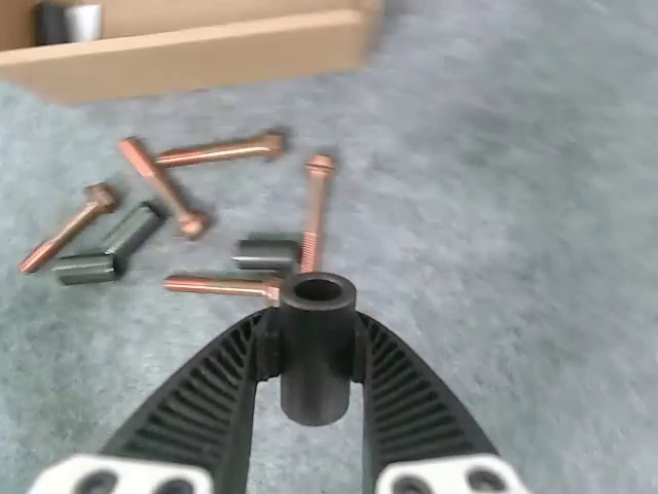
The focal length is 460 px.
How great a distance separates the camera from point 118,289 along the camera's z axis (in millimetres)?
287

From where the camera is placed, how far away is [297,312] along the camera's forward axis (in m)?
0.12

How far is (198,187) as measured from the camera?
0.927 ft

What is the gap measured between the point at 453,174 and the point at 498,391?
0.13 m

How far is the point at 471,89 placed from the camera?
0.27 meters

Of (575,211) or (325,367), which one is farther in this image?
(575,211)

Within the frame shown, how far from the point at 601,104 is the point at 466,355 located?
0.549 ft

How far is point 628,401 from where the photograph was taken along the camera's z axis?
0.28 meters

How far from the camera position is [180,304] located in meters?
0.29

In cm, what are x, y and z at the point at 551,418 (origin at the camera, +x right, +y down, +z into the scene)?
(12.8, 10.3, 28.1)

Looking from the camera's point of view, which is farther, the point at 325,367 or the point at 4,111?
the point at 4,111

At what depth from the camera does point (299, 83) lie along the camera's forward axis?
0.28m

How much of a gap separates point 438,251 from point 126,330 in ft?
0.65

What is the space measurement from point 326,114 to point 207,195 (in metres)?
0.09

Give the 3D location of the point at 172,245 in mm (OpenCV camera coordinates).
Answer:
(-102, -1, 285)

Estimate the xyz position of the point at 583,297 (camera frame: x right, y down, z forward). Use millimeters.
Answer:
(145, 30, 277)

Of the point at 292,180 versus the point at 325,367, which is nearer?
the point at 325,367

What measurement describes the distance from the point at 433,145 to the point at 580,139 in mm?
85

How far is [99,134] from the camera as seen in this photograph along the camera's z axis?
0.28 metres

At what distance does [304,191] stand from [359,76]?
2.97 inches

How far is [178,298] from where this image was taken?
0.29 metres
